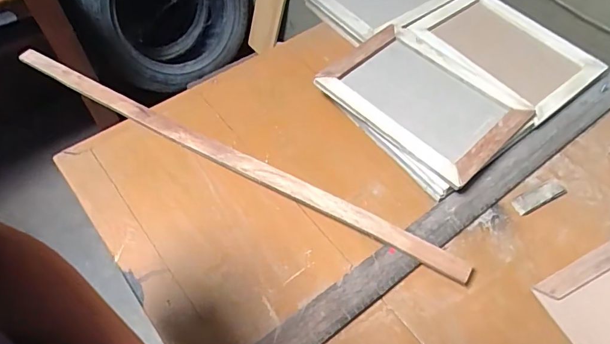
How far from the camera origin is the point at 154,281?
0.58 meters

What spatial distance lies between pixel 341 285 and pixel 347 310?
32 millimetres

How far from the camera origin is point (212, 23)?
5.721ft

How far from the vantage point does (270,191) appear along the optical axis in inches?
25.79

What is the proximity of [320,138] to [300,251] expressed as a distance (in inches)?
8.63

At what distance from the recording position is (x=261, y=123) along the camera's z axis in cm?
74.6

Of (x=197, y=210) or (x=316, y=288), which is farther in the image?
(x=197, y=210)

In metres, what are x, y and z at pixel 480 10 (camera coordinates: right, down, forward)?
(0.350, -0.322, 0.868)

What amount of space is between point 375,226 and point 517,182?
0.799ft

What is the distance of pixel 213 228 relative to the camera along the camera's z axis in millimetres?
630

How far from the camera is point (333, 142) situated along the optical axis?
0.74 meters

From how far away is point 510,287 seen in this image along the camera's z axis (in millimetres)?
586

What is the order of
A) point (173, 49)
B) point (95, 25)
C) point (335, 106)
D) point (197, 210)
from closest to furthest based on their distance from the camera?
point (197, 210) < point (335, 106) < point (95, 25) < point (173, 49)

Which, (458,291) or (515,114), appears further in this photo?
(515,114)

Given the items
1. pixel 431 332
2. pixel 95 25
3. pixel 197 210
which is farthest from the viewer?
pixel 95 25

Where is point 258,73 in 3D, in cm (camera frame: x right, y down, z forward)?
(-8.4, -17.7, 78.7)

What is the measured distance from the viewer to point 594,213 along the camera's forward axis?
0.64m

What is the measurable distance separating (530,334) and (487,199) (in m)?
0.19

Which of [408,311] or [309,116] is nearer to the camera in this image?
[408,311]

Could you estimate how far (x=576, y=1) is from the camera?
0.86 metres

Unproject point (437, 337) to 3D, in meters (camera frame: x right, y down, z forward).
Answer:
(0.168, 0.209, 0.552)

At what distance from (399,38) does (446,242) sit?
376 millimetres

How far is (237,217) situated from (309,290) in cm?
15.2
